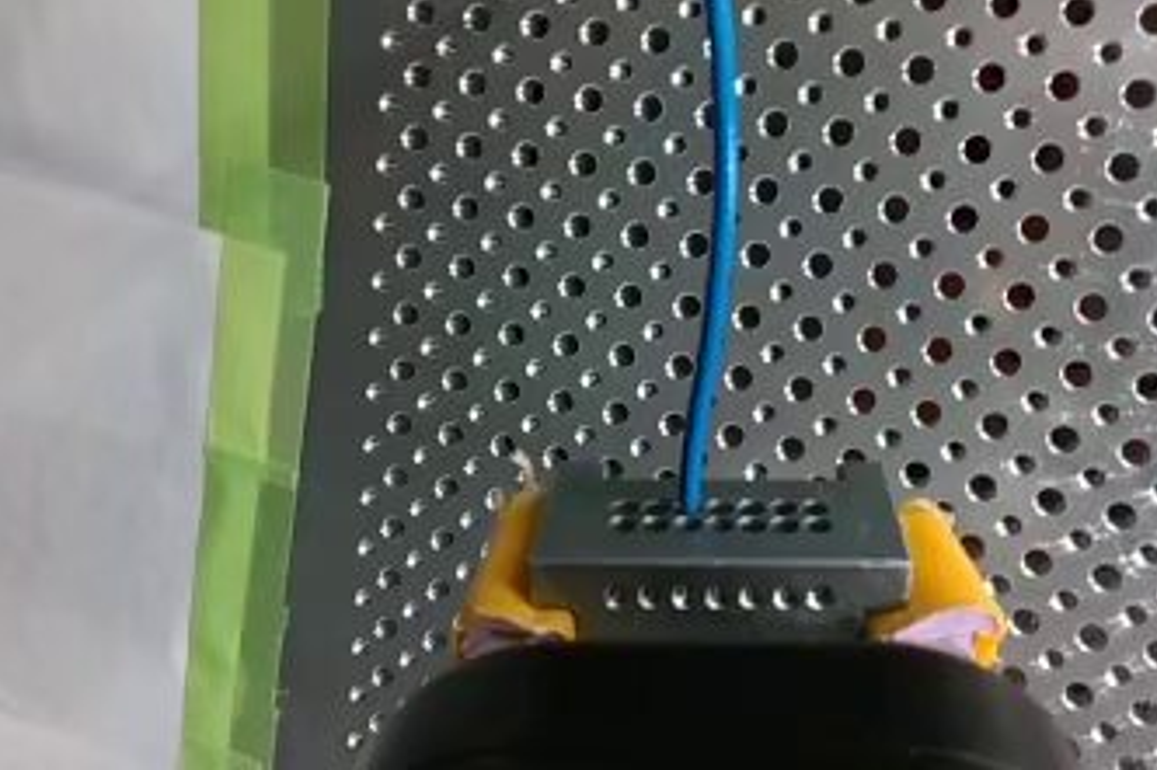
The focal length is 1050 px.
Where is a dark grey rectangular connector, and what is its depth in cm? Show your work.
Location: (778, 566)
Edge pixels: (534, 556), (903, 551)
Size in pixels = √((903 − 534)² + (556 − 551)²) = 369 px
Real size ≈ 4.3 cm
Distance = focal length × real size ÷ size in pixels = 1050 × 4.3 ÷ 369 = 12.2 cm
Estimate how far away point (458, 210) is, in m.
0.353
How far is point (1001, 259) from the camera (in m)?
0.312
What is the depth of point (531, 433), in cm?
36.2
